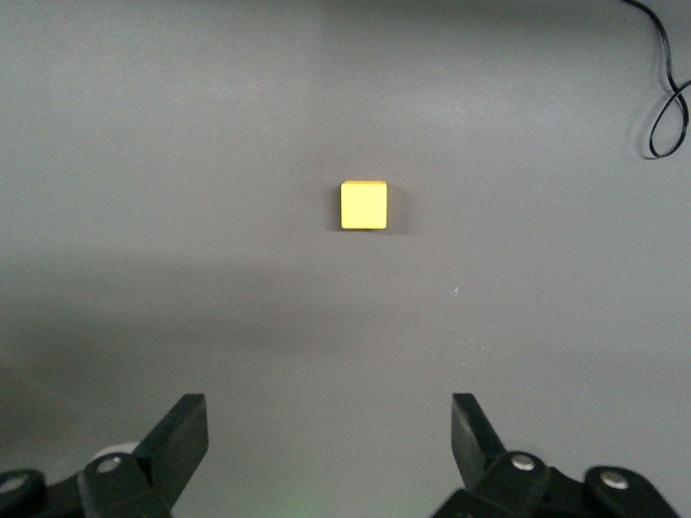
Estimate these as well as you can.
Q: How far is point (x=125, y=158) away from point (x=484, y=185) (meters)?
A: around 0.444m
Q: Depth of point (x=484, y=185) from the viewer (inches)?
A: around 19.9in
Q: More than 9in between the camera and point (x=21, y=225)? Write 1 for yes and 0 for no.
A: 1
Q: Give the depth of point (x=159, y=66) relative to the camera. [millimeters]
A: around 491mm
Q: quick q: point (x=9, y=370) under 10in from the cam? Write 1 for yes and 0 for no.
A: 0
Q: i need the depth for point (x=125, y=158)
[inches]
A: around 20.4in
